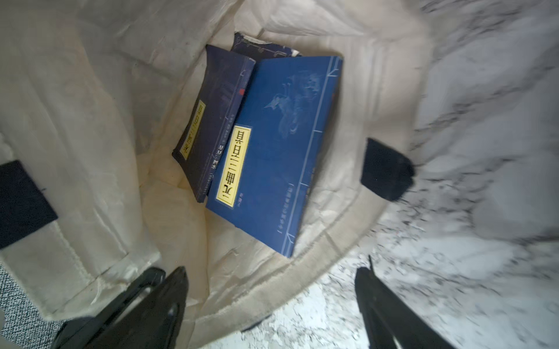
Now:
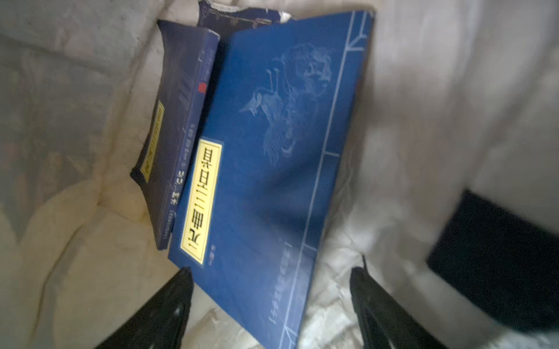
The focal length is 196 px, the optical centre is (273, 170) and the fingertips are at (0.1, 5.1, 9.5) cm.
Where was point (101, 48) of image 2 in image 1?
[172, 62]
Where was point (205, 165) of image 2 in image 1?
[238, 142]
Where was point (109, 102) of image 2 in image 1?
[168, 98]
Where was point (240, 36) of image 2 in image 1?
[266, 62]
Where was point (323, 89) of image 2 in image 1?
[315, 96]
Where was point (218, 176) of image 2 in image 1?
[247, 148]
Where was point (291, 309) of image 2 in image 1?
[291, 223]
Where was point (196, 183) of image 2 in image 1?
[231, 154]
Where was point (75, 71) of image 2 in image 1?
[154, 76]
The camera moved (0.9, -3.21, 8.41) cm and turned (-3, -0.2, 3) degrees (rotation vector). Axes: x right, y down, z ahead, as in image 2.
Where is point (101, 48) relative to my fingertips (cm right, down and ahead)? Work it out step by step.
In image 1: (172, 62)
Lens distortion: small
Without the rotation = (172, 62) rotated by (3, 0.2, -3) degrees = (164, 54)
Disparity in x = 164 - 101 = 63 px
Pixels from centre = 164 - 273 = -109 px
Depth = (focal length * move right - pixels from centre * move ahead) / disparity = (196 * 0.9 - (-109) * 8.41) / 63 = (176.4 - (-916.69)) / 63 = 1093.09 / 63 = 17.4 cm
Right of the camera: about -15.3 cm
Down from the camera: about -10.2 cm
Offset = (right, down, depth) - fingertips = (-15.3, -10.2, 17.4) - (0.1, 5.1, 9.5) = (-15.4, -15.3, 7.9) cm
If I closed now, would that point be between the fingertips? no
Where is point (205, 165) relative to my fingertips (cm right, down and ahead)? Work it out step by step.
In image 1: (238, 142)
Lens distortion: small
Without the rotation = (238, 142) rotated by (3, 0.2, -3) degrees = (237, 133)
Disparity in x = 237 - 205 = 32 px
Pixels from centre = 237 - 273 = -36 px
Depth = (focal length * move right - pixels from centre * move ahead) / disparity = (196 * 0.9 - (-36) * 8.41) / 32 = (176.4 - (-302.76)) / 32 = 479.16 / 32 = 15.0 cm
Right of the camera = (x - centre x) * depth / focal length = (205 - 273) * 15.0 / 196 = -5.2 cm
Down from the camera = (y - centre y) * depth / focal length = (165 - 170) * 15.0 / 196 = -0.4 cm
Offset = (right, down, depth) - fingertips = (-5.2, -0.4, 15.0) - (0.1, 5.1, 9.5) = (-5.3, -5.5, 5.5) cm
If I closed now, would that point be between the fingertips? no
